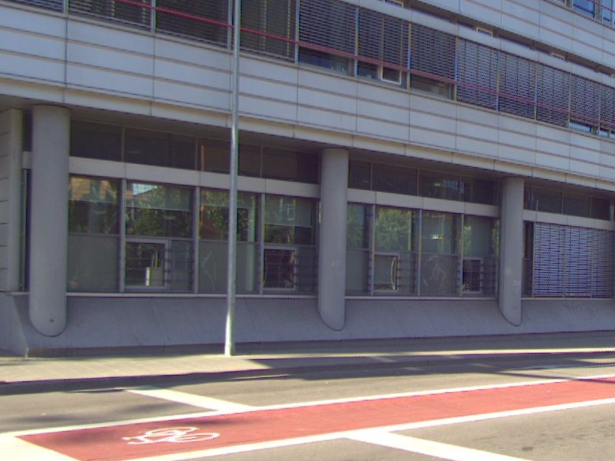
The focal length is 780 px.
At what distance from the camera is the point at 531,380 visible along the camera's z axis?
12550mm

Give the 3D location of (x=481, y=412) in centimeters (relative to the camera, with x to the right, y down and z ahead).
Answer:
(210, 210, 913)

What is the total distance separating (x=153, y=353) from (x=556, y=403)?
7790mm

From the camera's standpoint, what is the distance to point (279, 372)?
13503mm

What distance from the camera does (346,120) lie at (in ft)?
56.4

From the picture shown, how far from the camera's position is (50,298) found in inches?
567

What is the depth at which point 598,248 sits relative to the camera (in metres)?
24.1

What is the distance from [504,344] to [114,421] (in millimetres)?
11728

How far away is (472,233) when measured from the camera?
21.3 metres

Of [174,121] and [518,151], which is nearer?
[174,121]

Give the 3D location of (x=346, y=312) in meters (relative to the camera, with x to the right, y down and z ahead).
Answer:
(0.93, 1.82, 17.97)

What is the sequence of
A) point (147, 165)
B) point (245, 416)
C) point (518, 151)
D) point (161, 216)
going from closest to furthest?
1. point (245, 416)
2. point (147, 165)
3. point (161, 216)
4. point (518, 151)

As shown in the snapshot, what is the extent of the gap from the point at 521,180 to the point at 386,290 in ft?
16.3

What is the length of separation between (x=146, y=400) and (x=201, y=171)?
23.3 feet

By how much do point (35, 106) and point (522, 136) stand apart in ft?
38.5

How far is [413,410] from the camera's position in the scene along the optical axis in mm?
9293

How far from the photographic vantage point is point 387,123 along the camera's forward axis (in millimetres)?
17763

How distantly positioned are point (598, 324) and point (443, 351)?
8.61m

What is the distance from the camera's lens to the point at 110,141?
1595 centimetres

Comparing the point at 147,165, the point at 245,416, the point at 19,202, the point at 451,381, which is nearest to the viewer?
the point at 245,416

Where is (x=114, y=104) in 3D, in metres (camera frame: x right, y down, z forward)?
(-3.38, -2.15, 14.76)

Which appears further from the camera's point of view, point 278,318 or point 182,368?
point 278,318
